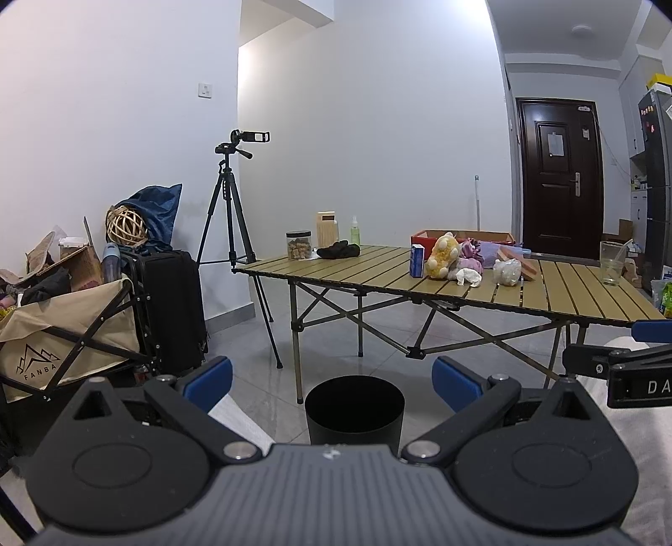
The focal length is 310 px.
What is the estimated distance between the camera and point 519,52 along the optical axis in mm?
2724

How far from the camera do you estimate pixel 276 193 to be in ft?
9.932

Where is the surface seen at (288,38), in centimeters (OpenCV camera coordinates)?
(-45.3, -250.6, 248.0)

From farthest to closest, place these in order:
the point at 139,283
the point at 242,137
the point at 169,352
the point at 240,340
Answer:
1. the point at 240,340
2. the point at 242,137
3. the point at 169,352
4. the point at 139,283

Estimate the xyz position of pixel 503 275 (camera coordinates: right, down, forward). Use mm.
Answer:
(385, -15, 633)

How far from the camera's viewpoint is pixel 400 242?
234.7cm

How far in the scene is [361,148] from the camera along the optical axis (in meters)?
2.353

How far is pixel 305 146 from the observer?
8.787 ft

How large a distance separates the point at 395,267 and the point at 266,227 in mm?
2573

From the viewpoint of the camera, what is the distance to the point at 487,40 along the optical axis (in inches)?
60.25

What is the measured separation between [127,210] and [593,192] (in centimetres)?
470.0

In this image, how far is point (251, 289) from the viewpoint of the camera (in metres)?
2.093

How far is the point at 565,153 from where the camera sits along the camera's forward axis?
9.862 ft

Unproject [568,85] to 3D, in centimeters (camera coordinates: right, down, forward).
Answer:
(314.4, -261.9, 265.0)

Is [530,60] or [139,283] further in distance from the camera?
[530,60]

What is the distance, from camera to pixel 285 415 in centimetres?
99.9

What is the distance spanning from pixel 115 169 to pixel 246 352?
109.6 centimetres

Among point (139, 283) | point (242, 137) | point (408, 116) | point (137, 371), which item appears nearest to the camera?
point (139, 283)

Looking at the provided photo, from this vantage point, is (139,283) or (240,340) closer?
(139,283)

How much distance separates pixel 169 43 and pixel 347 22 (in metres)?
1.726

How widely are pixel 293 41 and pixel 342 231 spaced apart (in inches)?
80.79

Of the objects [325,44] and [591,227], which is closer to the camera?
[325,44]

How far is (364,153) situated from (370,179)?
0.708 ft
